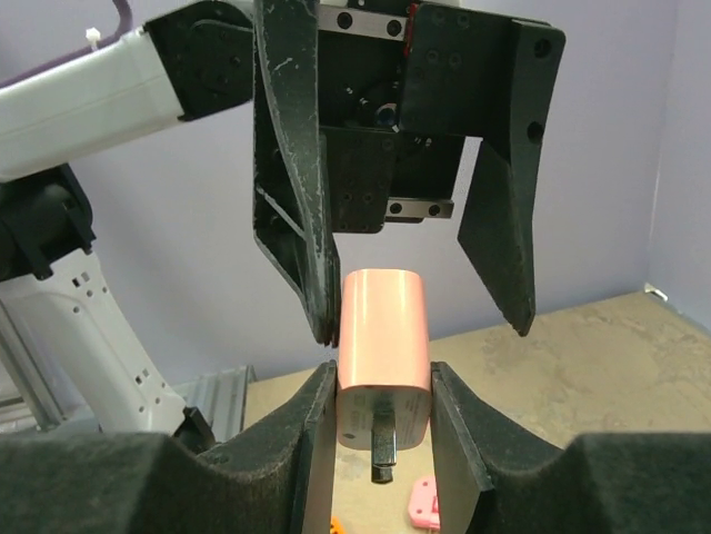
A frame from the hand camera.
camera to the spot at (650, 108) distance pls Approximately 72.9 cm
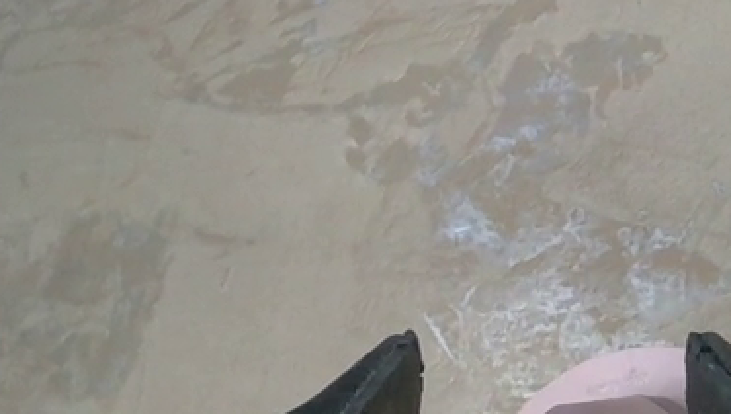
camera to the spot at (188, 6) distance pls Approximately 43.7 cm
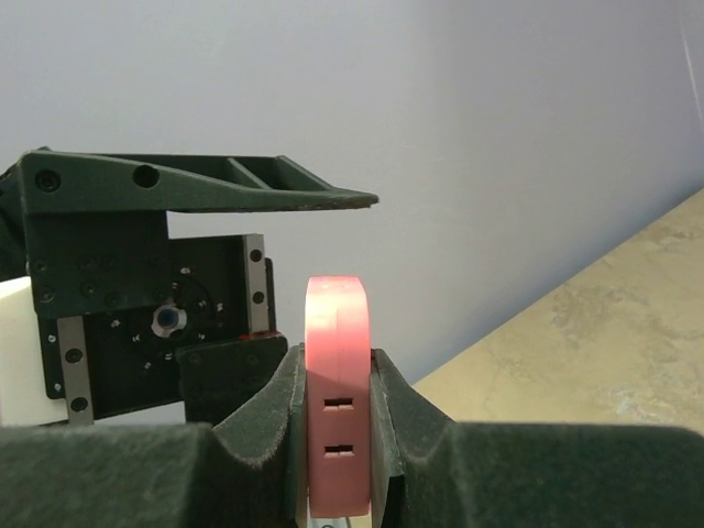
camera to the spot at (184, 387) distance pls Approximately 20.6 cm
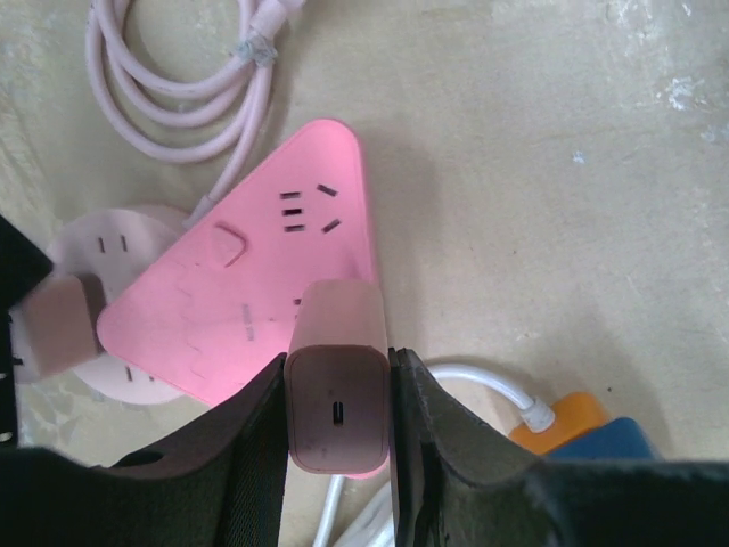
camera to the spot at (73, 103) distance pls Approximately 25.8 cm
